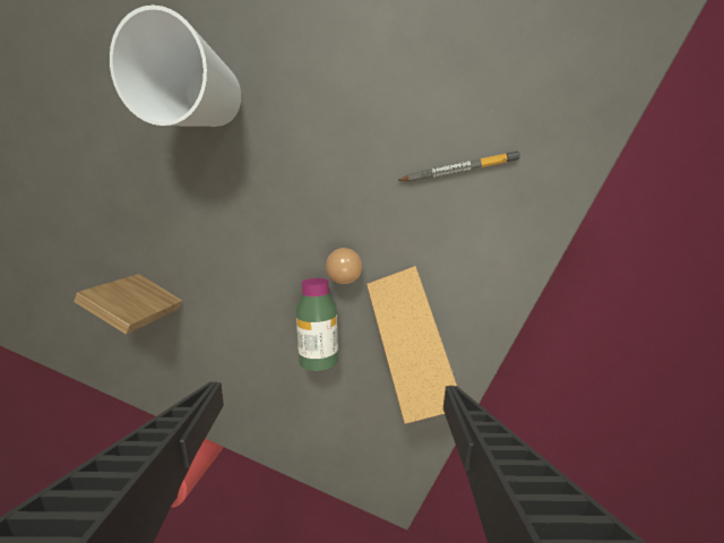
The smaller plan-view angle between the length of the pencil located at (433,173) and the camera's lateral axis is 11 degrees.
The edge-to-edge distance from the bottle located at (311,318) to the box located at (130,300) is 16.4 centimeters.
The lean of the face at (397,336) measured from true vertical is 57 degrees.
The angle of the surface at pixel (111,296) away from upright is 0 degrees.
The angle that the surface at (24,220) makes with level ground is 0 degrees.
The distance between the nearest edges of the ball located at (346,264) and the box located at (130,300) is 20.6 centimeters.
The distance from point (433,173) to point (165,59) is 28.8 centimeters.
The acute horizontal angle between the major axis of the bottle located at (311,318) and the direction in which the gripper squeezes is 88 degrees.
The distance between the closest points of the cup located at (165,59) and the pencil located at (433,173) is 18.7 centimeters.
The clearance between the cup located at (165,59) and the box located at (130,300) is 19.7 centimeters.
